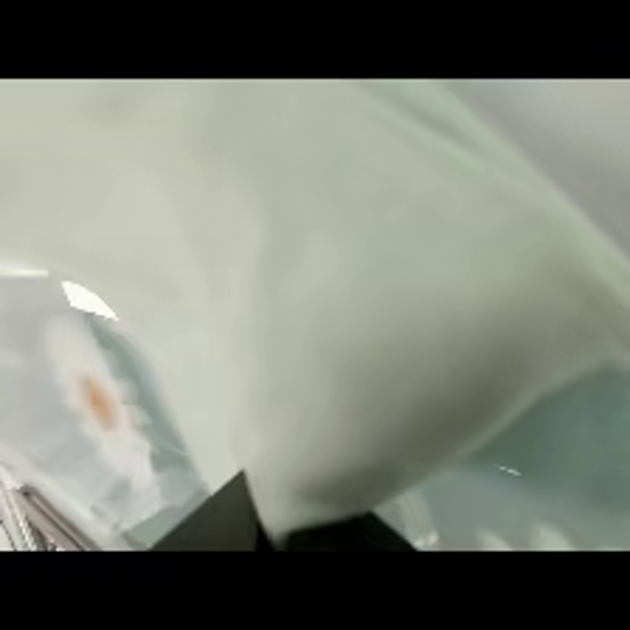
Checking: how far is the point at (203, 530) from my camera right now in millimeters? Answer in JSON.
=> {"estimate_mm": 139}
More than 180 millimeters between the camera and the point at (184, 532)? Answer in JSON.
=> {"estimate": false}
